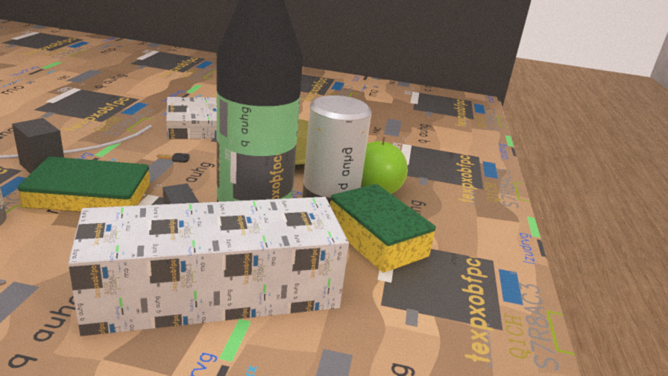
Query: Identify whichever of the can at 335,145 and the key at 176,157 lies farther from the camera.
Result: key
Query: From the surface at 483,335, how far is the can at 335,145? Report lengths in inches. No need to be exact. Just the number.
Result: 9
Query: How far away does the box at 191,118 sit from the point where this was shot? Report lengths in inches. No need to be exact. Just the number.
Result: 29
Query: Quick check: how far is the box at 191,118 from the key at 176,157? Report lengths in inches. No need to be exact. Just the number.
Result: 3
Query: At what distance from the camera does the surface at 346,245 appear? Report lengths in inches. No need to be exact. Just the number.
Result: 17
Query: Can you estimate how far the surface at 484,30 is from the surface at 108,130? Report lengths in inches. No need to be exact. Just the number.
Result: 27
